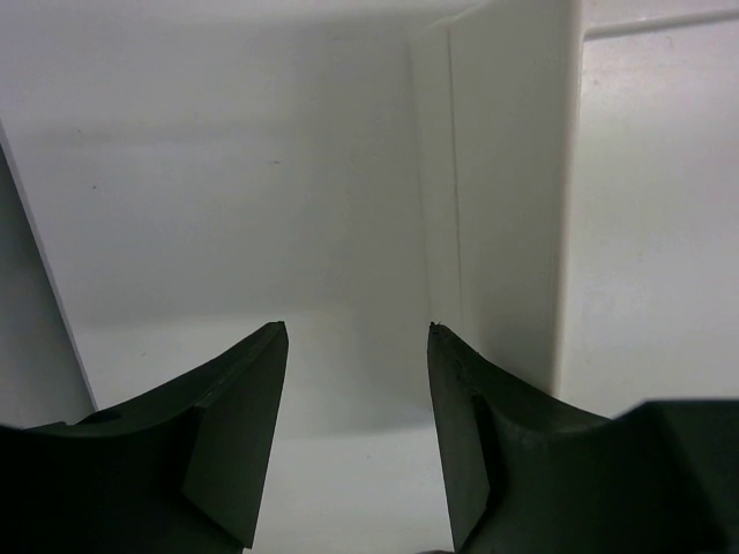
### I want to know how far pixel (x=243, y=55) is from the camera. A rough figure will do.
Around 20 cm.

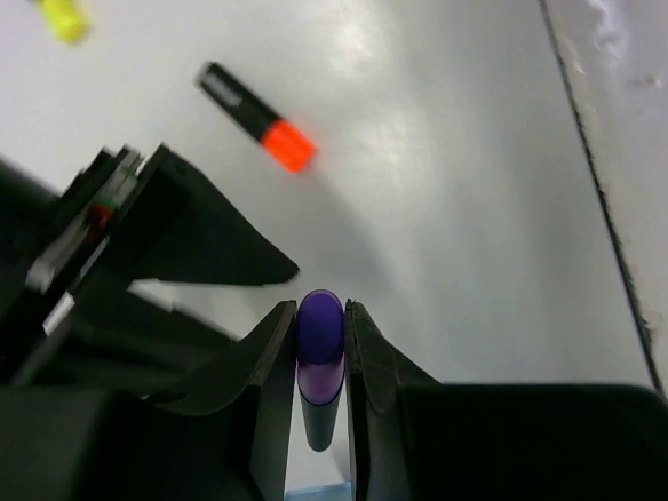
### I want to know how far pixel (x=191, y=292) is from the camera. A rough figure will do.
Around 39 cm.

